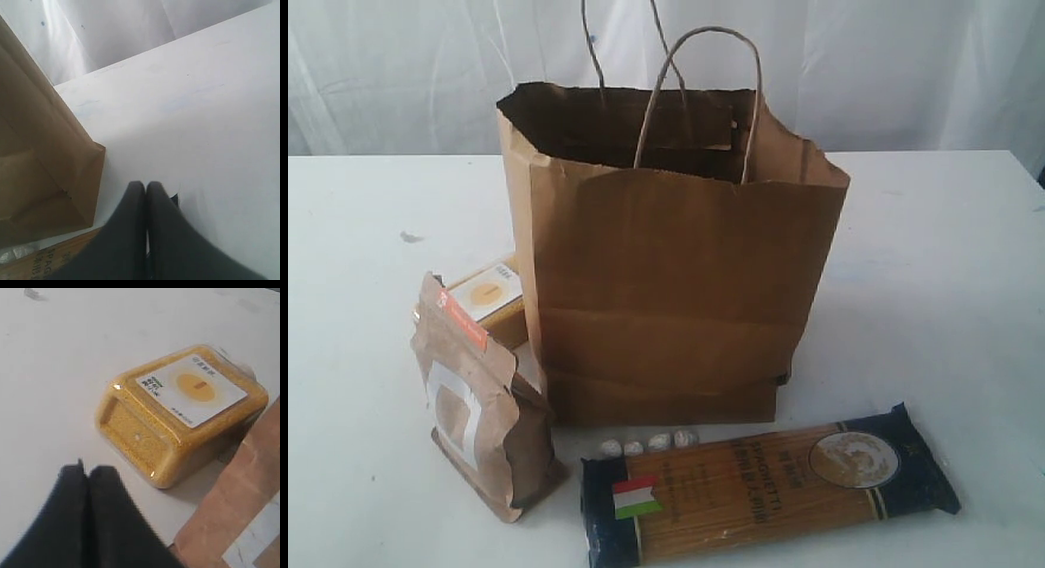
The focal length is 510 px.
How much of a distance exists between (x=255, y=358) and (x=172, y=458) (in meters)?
0.280

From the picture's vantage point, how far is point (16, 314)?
1.593 ft

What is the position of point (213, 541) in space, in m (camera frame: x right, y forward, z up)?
(0.040, 0.303, -0.063)

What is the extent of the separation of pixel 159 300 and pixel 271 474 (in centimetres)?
39.0

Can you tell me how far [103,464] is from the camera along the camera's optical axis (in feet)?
1.267

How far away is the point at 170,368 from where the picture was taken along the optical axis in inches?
16.41

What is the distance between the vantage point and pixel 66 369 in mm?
452

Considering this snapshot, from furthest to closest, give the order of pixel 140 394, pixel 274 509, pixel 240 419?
pixel 240 419 > pixel 140 394 > pixel 274 509

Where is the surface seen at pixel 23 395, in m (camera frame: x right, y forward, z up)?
(-0.095, 0.406, 0.026)

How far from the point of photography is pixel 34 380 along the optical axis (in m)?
0.424

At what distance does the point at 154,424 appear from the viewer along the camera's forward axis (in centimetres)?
36.6

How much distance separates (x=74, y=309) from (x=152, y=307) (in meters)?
0.112

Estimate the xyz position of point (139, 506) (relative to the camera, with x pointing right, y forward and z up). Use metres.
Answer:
(-0.001, 0.372, -0.055)

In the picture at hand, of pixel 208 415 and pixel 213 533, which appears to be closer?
pixel 213 533

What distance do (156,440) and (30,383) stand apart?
0.406 feet

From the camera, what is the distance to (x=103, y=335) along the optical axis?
1.693ft

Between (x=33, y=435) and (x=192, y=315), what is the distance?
320 millimetres

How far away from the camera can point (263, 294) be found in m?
0.758

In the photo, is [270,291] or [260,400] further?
[270,291]

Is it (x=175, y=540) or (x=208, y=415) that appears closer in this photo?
(x=175, y=540)

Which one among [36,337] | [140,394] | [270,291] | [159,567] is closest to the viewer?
[159,567]

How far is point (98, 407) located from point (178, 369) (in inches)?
2.95

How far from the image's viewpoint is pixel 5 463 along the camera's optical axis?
35.0 cm
